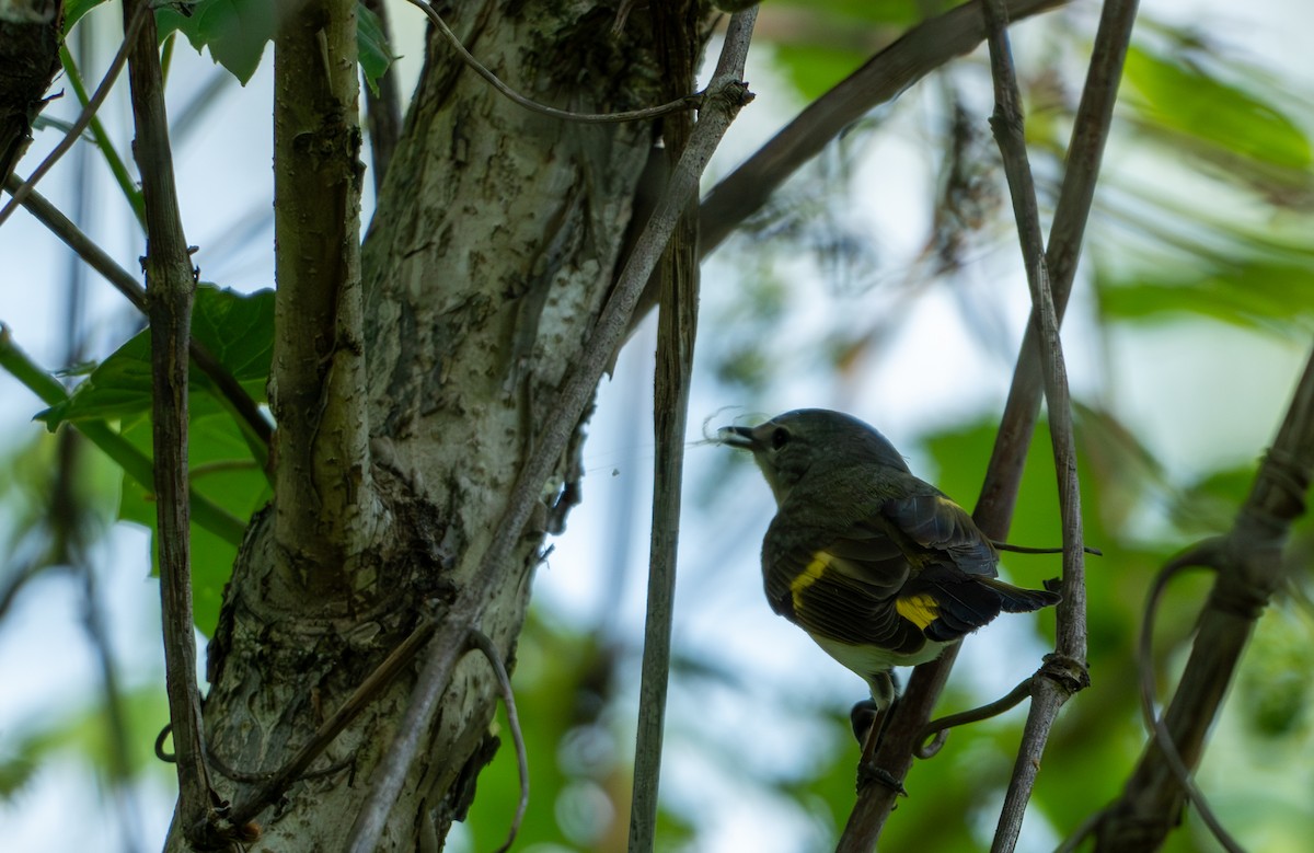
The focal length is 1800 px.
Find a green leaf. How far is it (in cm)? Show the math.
Pixel: (212, 330)
Edges: (45, 422), (271, 320)
Apparent size = √((271 - 45)² + (422 - 320)²) = 248 px
True size ≈ 5.5 cm
Distance = focal length · true size / apparent size = 1800 · 5.5 / 248 = 39.9 cm
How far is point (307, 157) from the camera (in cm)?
32.5
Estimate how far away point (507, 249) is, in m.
0.41
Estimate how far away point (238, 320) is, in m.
0.40
